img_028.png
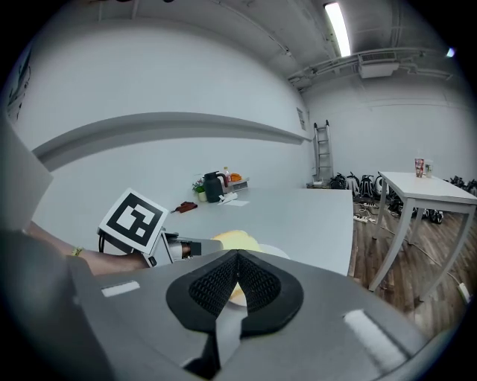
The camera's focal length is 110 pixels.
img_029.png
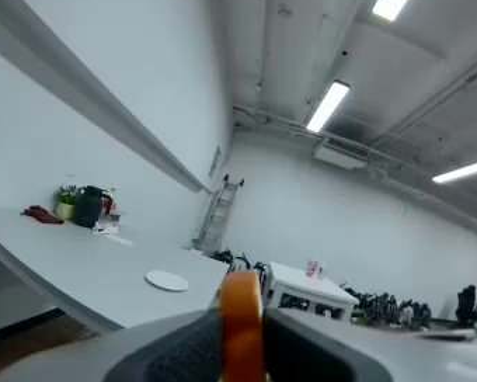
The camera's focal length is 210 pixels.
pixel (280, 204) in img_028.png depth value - 533 mm
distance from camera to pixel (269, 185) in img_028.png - 1555 mm
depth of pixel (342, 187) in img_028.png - 1823 mm
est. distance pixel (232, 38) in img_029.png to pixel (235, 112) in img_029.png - 1602 mm
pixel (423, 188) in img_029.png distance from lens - 3636 mm
